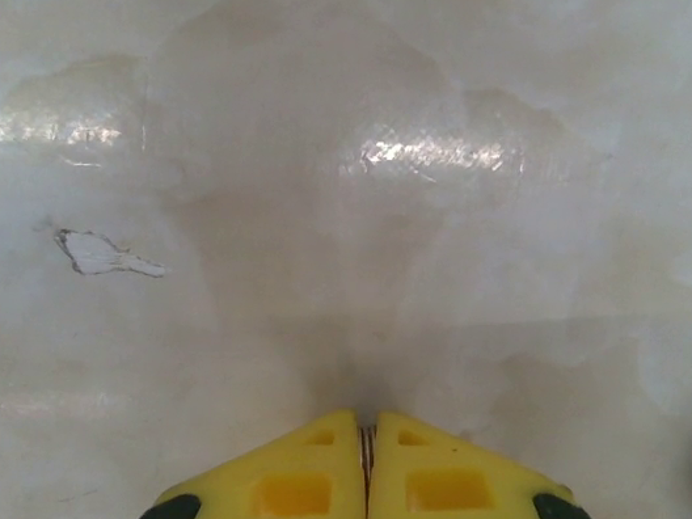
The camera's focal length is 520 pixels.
Tell me how far it is between the surface at (x=89, y=143) and the surface at (x=439, y=34). Report lengths in centimetres. Number only.
5.7
The surface at (x=89, y=143) further away than the surface at (x=493, y=383)? (Y/N)
N.
Guess how far the surface at (x=319, y=408) is from the lens. Report lengths in centimetres. Number only.
9.5
Say whether the surface at (x=439, y=34) is located less than 10 cm from the camera that shot this. (Y/N)
Y.
Need depth of the surface at (x=248, y=222) from the camera. Report lengths in centimetres. Number only.
8.4
From this vantage point, how far off is the surface at (x=358, y=121) in centimetres? Number only.
8.3
Say how far the surface at (x=493, y=383) is from the surface at (x=513, y=405). Report lengths in centimetres. Number only.
0.7
What distance is the surface at (x=513, y=405) from the camera at in centimetres? Number only.
10.1
